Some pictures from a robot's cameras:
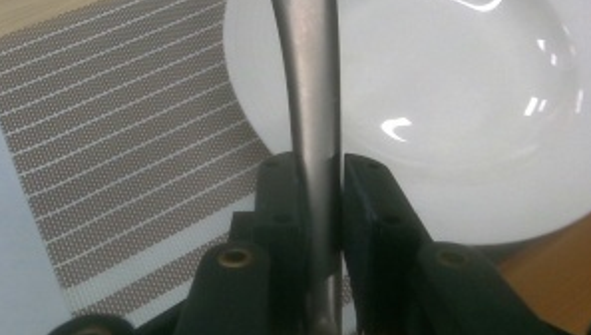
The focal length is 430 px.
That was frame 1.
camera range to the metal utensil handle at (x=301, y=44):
9.9 centimetres
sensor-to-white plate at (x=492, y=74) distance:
24.1 centimetres
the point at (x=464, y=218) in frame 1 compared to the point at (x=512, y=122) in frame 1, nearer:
the point at (x=464, y=218) in frame 1
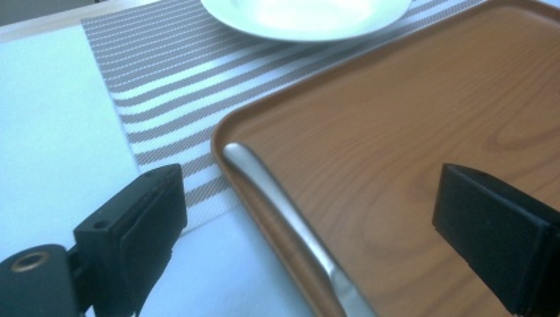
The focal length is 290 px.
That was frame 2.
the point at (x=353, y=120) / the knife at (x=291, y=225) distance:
9.7 centimetres
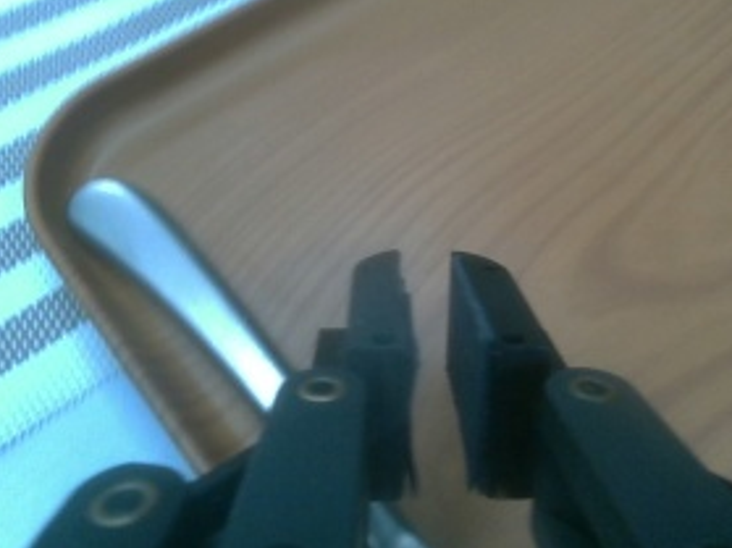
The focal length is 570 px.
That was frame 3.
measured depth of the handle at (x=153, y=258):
12.9 centimetres
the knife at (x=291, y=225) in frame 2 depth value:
16.6 centimetres
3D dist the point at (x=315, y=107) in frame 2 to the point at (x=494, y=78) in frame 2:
16.3 centimetres
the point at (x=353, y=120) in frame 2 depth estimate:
21.6 centimetres
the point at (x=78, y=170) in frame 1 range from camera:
20.8 centimetres
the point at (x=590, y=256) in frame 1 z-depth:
21.0 centimetres
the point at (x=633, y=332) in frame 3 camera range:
13.6 centimetres
